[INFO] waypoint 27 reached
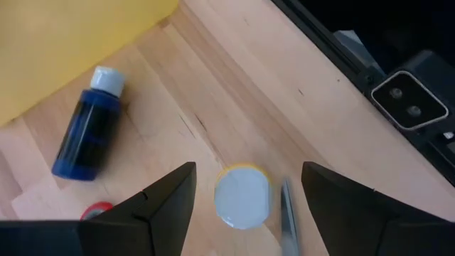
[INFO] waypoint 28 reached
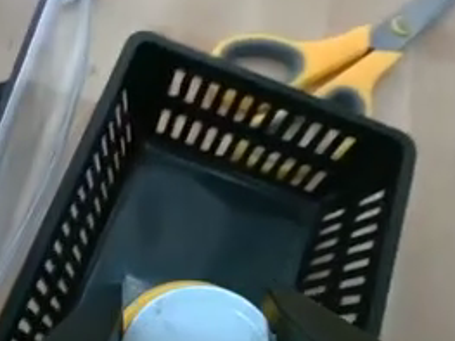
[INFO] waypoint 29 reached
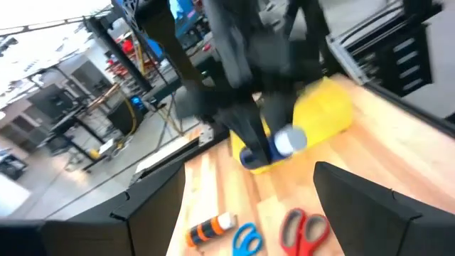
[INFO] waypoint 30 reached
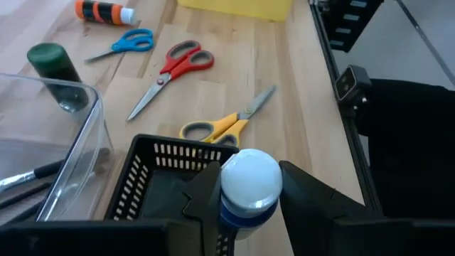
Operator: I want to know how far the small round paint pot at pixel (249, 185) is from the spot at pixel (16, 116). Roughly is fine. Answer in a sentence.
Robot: The straight-line distance between the small round paint pot at pixel (249, 185) and the spot at pixel (16, 116) is 35cm.
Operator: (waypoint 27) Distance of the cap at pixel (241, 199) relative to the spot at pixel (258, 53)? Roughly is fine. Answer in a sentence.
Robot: distance from the spot at pixel (258, 53) to the cap at pixel (241, 199) is roughly 16cm
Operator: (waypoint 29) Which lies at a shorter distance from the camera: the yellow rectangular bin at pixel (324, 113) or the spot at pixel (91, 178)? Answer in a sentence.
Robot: For the yellow rectangular bin at pixel (324, 113) versus the spot at pixel (91, 178), closer to the camera is the yellow rectangular bin at pixel (324, 113).
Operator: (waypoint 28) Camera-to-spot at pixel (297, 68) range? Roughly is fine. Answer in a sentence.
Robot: The image puts the spot at pixel (297, 68) at a depth of 28cm.
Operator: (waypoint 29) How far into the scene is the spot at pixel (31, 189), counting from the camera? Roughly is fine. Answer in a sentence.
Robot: The spot at pixel (31, 189) sits 502cm from the camera.
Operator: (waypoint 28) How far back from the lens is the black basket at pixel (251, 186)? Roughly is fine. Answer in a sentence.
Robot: The estimated depth of the black basket at pixel (251, 186) from the camera is 25cm.
